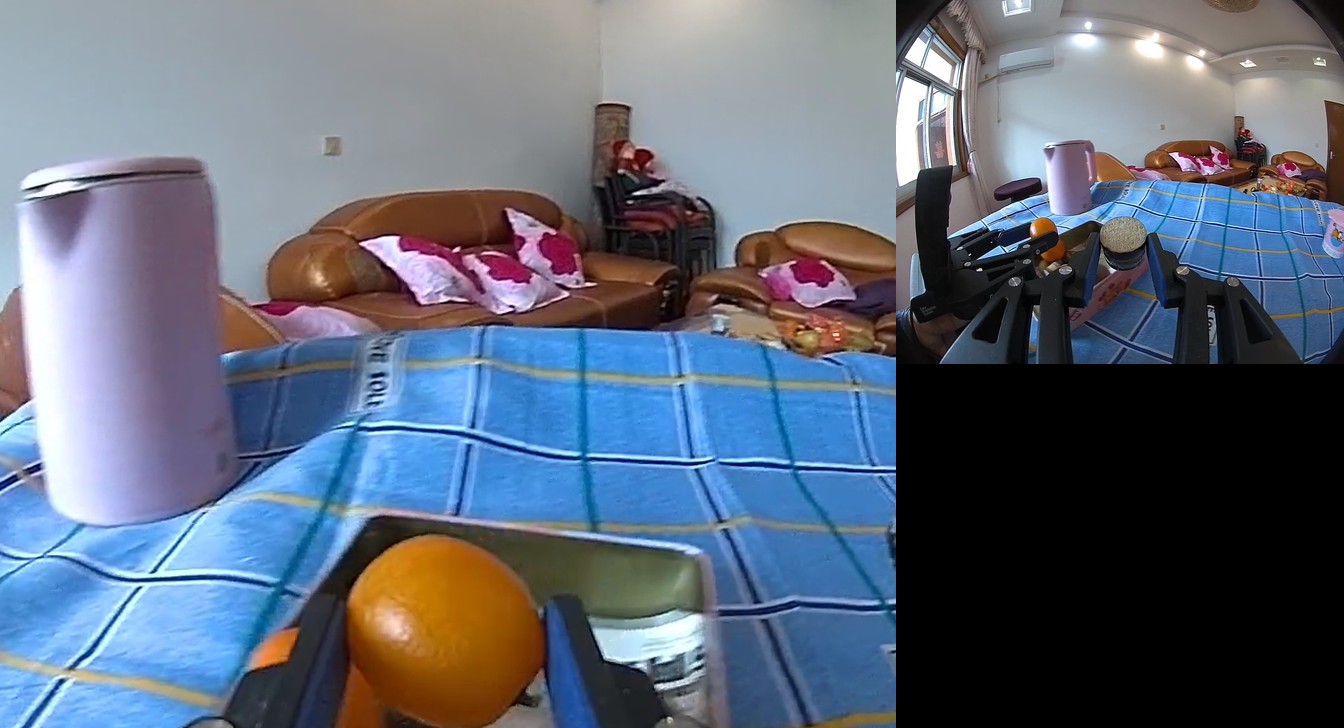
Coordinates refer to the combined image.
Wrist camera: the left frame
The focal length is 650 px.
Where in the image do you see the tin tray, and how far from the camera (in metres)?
(600, 562), 0.257 metres

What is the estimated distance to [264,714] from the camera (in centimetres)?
7.6

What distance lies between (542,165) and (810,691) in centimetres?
405.1

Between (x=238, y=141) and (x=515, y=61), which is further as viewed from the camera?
(x=515, y=61)

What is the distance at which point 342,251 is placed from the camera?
248.0cm

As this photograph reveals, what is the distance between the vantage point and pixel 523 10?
360.0 cm

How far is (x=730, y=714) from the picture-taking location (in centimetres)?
20.7

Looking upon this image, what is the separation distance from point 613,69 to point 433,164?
2.051 metres

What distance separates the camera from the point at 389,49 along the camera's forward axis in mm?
2895

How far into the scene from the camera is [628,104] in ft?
14.169

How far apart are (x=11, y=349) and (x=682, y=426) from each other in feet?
5.634

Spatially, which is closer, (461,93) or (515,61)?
(461,93)

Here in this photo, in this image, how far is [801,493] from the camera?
37.6 cm

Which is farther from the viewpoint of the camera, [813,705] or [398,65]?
[398,65]

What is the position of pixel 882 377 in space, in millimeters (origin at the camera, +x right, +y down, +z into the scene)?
(373, -1, 460)

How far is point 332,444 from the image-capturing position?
41.3 cm

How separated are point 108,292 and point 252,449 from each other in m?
0.176

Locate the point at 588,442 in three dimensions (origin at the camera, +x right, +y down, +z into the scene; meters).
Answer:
(0.097, 0.052, 0.434)
